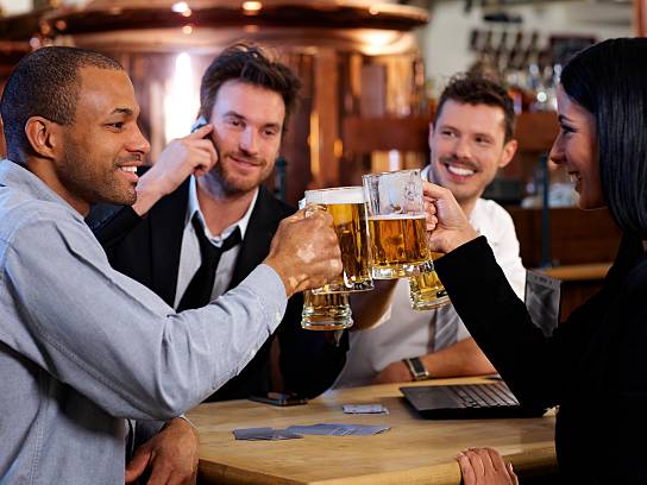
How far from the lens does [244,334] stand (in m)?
1.68

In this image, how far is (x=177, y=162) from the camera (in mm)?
2692

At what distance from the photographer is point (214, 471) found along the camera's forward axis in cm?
183

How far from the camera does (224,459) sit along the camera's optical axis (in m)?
1.85

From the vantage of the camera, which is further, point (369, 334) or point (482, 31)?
point (482, 31)

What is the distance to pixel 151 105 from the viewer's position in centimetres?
487

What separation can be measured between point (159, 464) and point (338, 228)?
459mm

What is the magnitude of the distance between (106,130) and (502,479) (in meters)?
0.79

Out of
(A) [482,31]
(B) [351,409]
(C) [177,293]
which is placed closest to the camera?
(B) [351,409]

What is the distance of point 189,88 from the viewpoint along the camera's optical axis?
16.1ft

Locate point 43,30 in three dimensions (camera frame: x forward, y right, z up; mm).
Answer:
(5420, -1249, 946)

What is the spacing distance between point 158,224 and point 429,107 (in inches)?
109

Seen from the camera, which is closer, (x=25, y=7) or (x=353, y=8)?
(x=353, y=8)

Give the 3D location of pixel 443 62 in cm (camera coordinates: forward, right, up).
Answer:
(878, 86, 130)

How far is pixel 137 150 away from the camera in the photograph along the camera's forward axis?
183cm

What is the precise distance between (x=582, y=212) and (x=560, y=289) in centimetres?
239

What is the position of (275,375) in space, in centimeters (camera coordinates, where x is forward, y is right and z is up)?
(308, -12, -34)

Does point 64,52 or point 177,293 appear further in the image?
point 177,293

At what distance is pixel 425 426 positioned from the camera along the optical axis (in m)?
2.09

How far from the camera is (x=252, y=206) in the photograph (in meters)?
2.83

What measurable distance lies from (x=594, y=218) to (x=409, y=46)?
1.20m

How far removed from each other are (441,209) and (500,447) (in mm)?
408

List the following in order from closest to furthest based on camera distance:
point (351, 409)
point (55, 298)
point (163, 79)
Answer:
point (55, 298), point (351, 409), point (163, 79)
